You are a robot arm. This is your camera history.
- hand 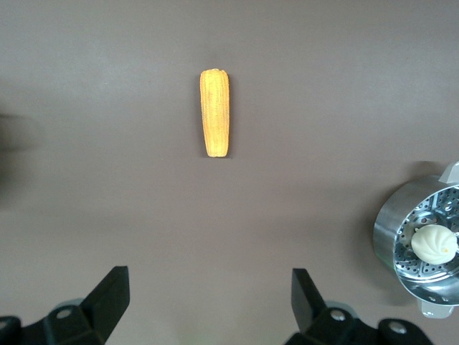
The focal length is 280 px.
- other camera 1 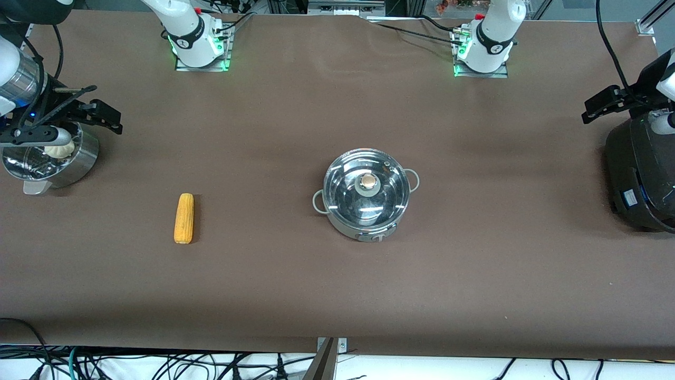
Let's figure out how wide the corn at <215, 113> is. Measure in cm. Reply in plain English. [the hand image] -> Something like 4.9 cm.
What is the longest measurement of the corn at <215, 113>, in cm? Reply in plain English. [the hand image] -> About 15.4 cm, I think.
